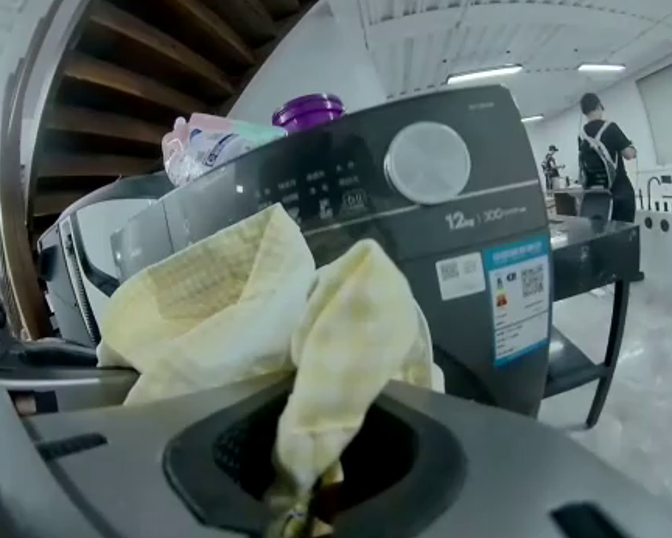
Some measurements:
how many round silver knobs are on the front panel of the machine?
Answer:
there's one round silver knob.
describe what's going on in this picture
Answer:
a gripper is up close to a pale yellow checked cloth in front of a dark grey washing machine with a few containers on top. there's a wooden staircase at the upper left, and a couple of people are in the bright room in the background on the right.
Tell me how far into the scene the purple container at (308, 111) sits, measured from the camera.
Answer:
about 40.5 cm
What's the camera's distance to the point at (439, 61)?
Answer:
about 239.8 cm
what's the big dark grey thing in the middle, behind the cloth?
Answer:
it looks like a washing machine, tilted in the camera's view.
